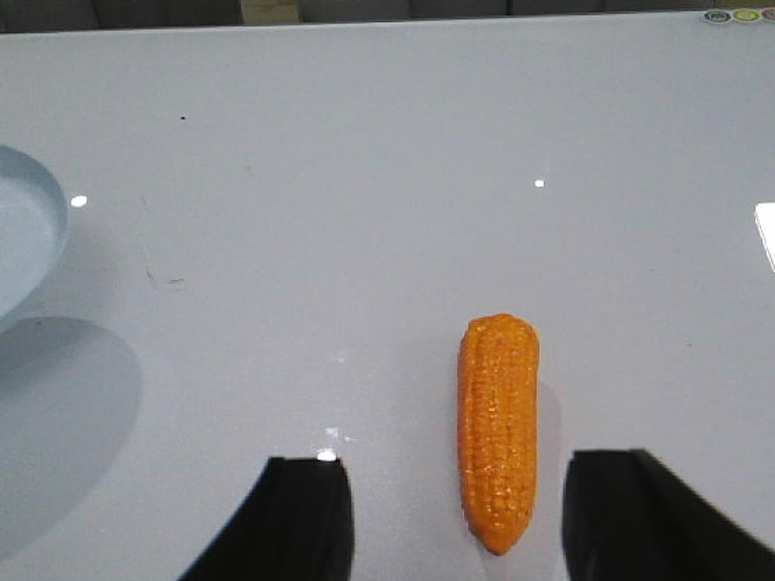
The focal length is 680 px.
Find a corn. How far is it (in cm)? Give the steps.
Location: (499, 344)
Opposite edges: (494, 553), (499, 314)
Apparent size = √((499 - 494)² + (553 - 314)²) = 239 px
Actual size ≈ 13.2 cm
Depth = focal length · actual size / apparent size = 680 · 13.2 / 239 = 37.6 cm
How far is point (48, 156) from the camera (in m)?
0.600
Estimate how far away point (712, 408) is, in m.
0.392
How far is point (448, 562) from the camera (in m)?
0.342
